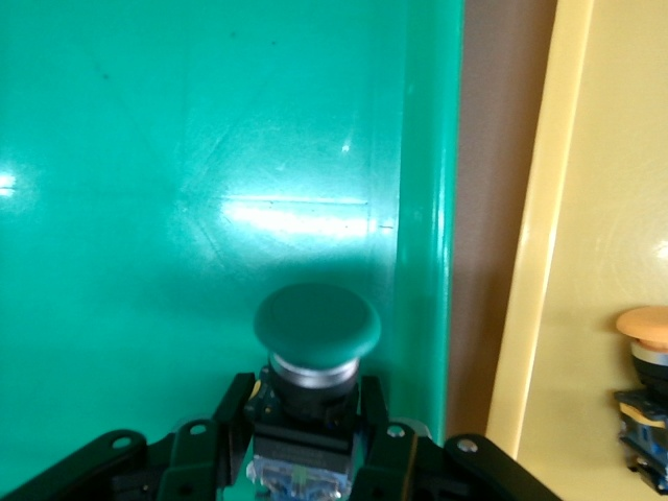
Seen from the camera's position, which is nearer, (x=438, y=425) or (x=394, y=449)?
(x=394, y=449)

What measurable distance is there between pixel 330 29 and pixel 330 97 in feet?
0.108

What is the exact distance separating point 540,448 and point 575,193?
12.3 centimetres

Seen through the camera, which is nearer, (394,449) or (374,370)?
(394,449)

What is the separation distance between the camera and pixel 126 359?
0.641ft

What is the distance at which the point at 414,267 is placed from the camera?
0.184 metres

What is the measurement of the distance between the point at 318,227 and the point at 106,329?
4.52 inches

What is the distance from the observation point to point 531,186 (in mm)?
164

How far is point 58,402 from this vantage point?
19.5 cm

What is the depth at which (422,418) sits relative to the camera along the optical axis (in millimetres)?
177

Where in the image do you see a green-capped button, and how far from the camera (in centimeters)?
(315, 327), 13.5 centimeters

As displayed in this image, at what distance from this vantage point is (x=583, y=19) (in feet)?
0.528

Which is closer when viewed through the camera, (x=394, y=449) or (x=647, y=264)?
(x=394, y=449)

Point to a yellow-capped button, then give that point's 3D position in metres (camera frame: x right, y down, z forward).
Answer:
(647, 329), at (0.136, 0.034, 0.175)

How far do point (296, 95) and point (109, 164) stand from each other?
0.318ft

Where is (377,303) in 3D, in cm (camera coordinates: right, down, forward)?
(2.0, 2.4, 19.4)

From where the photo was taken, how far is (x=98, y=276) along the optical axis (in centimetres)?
19.6

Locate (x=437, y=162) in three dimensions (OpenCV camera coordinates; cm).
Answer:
(4.4, -3.9, 17.5)

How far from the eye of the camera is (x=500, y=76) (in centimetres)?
19.4
